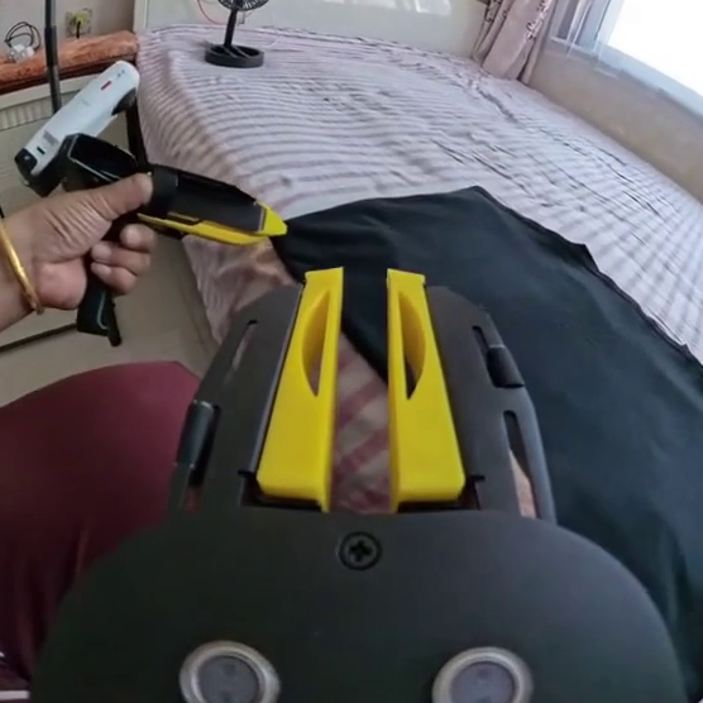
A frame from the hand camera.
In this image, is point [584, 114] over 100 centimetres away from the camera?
Yes
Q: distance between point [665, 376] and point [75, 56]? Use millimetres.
Approximately 2017 millimetres
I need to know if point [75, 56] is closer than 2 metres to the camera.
Yes
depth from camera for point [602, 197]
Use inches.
Approximately 39.2 inches
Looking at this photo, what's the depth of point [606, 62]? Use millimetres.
Approximately 1730 millimetres
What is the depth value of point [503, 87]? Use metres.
Approximately 1.936 metres
